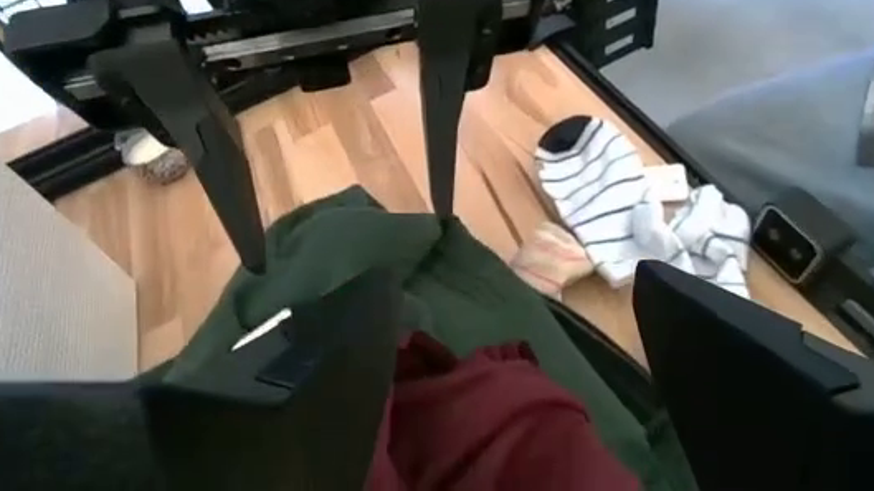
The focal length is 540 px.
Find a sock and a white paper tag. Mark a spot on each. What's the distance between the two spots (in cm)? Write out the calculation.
Sock: pixel (590, 166), depth ≈ 42.8 cm
White paper tag: pixel (668, 177), depth ≈ 41.7 cm
Gap in the image plane ≈ 5.9 cm
Depth gap = 42.8 - 41.7 = 1.1 cm
Distance = √(gap in the image plane² + depth gap²) = √(5.9² + 1.1²) = 6.0 cm
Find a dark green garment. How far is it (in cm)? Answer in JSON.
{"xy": [341, 237], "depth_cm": 29.8}
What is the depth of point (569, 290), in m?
0.390
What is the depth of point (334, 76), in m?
0.223
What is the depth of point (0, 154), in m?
0.613
